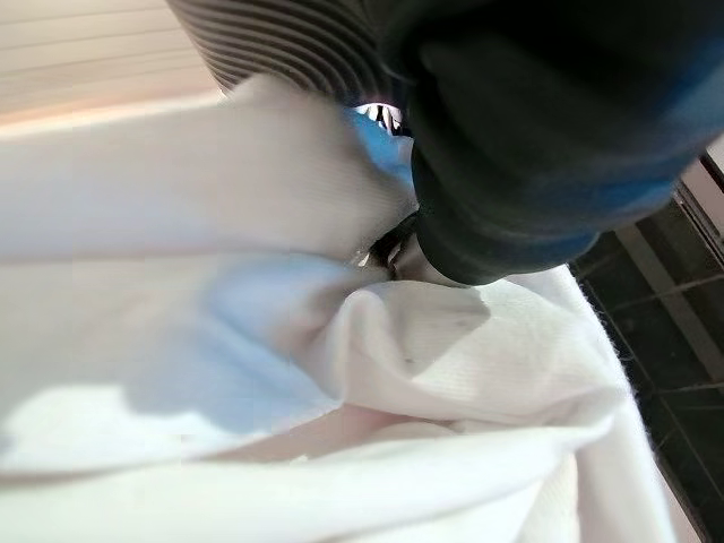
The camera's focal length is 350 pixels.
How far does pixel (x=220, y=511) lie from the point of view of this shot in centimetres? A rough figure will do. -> about 9 centimetres
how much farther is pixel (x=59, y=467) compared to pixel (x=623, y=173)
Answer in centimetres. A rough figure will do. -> about 4 centimetres
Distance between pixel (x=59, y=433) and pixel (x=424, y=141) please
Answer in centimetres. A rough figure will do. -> about 12 centimetres
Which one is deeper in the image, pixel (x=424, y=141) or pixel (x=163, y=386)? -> pixel (x=163, y=386)
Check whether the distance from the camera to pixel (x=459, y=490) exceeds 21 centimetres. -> no
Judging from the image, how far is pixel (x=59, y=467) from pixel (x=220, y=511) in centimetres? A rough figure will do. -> about 5 centimetres
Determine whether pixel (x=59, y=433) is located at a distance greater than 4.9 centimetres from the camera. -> yes
